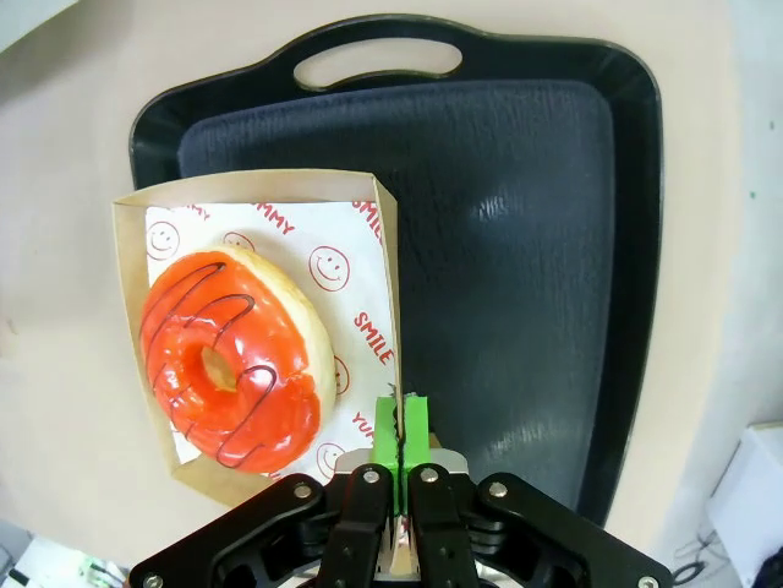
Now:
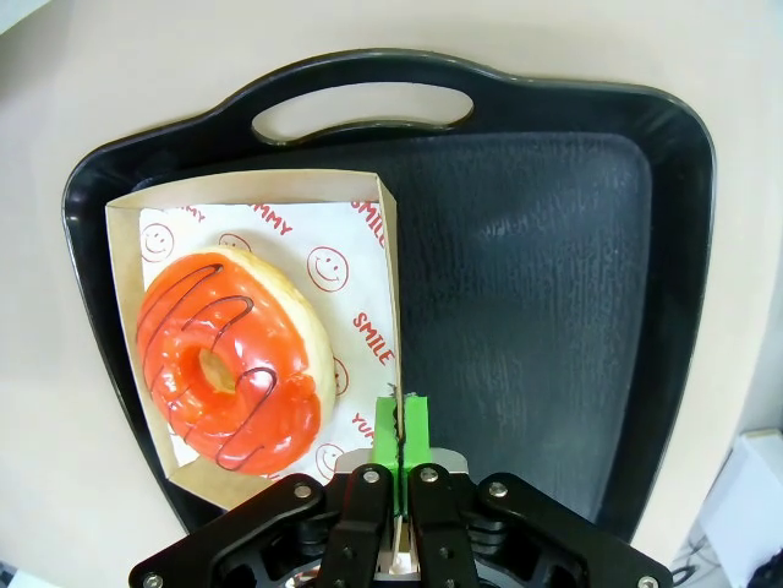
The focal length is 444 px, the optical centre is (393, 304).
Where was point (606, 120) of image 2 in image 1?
[572, 69]
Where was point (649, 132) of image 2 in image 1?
[609, 81]
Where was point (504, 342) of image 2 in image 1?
[496, 256]
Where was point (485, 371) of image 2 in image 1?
[480, 283]
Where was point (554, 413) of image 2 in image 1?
[544, 327]
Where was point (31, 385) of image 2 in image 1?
[69, 319]
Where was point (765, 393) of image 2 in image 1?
[773, 385]
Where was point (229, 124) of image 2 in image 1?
[277, 70]
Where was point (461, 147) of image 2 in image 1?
[456, 92]
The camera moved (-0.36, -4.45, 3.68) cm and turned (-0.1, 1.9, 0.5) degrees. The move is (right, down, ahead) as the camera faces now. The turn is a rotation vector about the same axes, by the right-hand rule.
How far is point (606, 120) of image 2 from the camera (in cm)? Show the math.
In image 1: (572, 69)
Lens distortion: too large to triangulate
Depth: about 15.5 cm
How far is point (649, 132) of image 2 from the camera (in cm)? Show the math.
In image 1: (609, 81)
Lens distortion: too large to triangulate
Depth: about 15.4 cm
